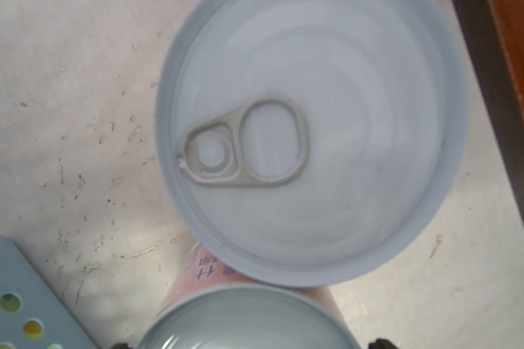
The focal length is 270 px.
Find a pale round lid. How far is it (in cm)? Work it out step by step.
Pixel: (332, 39)
Edges: (156, 126), (465, 126)
Apparent span = 465 - 156 = 309 px
Physical span ≈ 7.6 cm
Distance from the camera = focal length * physical span / apparent span = 270 * 7.6 / 309 = 6.6 cm
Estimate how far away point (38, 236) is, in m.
0.137
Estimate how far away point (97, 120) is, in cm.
12.6
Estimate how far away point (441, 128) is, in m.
0.066
